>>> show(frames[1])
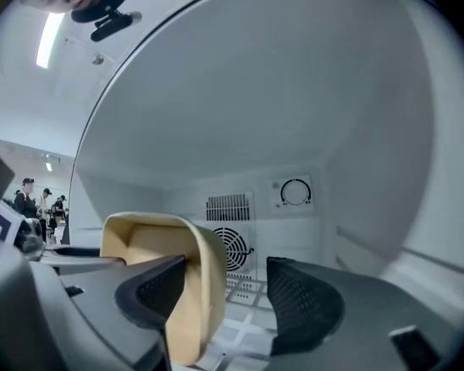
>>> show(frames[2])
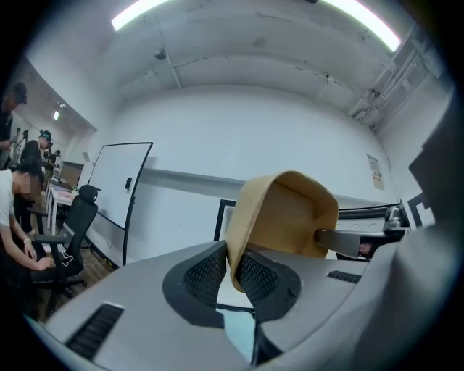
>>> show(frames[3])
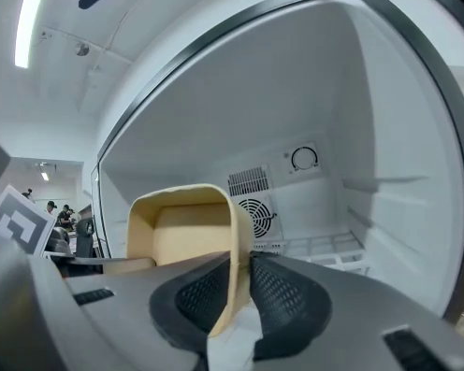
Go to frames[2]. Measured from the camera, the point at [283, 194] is thirteen centimetres away.
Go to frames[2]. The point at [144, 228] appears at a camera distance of ninety-eight centimetres.
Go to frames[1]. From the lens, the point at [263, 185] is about twenty-two centimetres away.
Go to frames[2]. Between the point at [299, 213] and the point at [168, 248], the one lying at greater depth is the point at [168, 248].
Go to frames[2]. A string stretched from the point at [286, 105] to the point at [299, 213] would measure one hundred sixty-four centimetres.
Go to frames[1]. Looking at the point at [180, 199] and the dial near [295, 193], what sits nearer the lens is the dial near [295, 193].
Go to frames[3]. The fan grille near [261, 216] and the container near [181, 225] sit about seventeen centimetres from each other.
